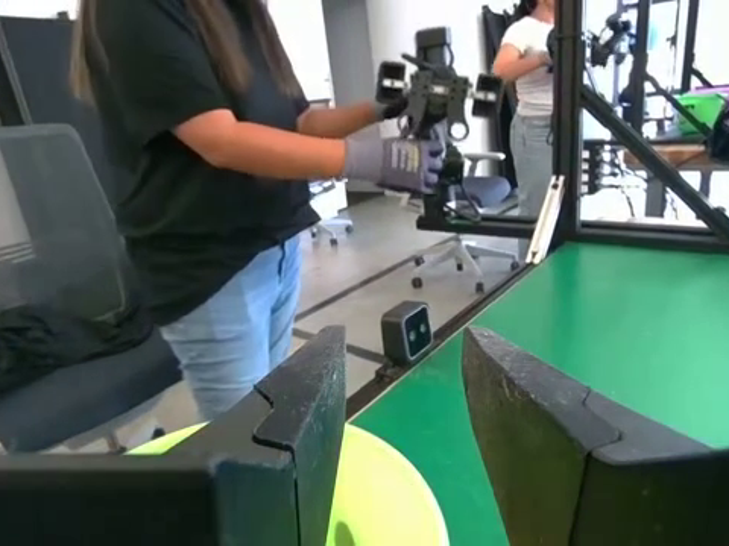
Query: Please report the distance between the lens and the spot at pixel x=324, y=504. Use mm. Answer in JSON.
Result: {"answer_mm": 82}
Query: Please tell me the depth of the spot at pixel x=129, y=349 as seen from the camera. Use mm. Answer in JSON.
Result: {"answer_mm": 1198}
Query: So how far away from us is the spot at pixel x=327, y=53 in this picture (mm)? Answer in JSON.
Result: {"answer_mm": 4697}
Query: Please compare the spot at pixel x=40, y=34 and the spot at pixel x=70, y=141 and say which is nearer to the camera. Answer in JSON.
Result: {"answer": "spot at pixel x=70, y=141"}
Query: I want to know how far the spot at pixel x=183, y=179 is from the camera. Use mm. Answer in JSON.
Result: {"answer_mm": 714}
